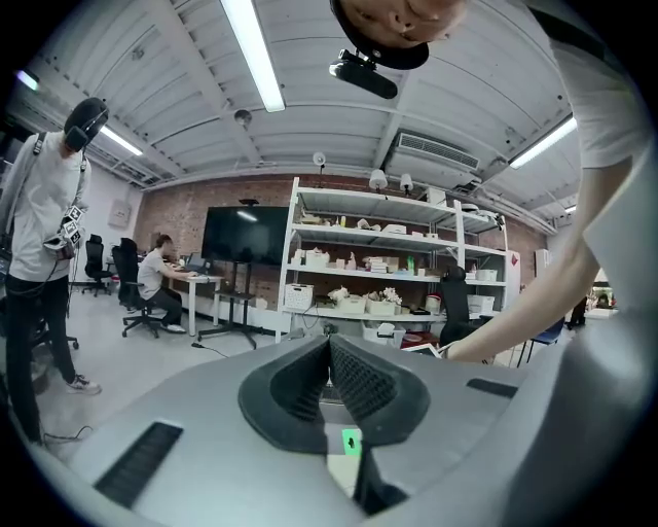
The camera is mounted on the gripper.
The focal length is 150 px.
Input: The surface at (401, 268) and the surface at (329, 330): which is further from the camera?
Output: The surface at (401, 268).
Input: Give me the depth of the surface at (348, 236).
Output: 1.71 metres.
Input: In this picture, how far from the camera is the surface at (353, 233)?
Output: 1.56 metres.
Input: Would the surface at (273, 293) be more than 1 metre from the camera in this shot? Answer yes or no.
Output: Yes.
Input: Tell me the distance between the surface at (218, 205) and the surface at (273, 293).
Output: 1.86 metres.
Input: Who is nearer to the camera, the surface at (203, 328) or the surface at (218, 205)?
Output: The surface at (203, 328).
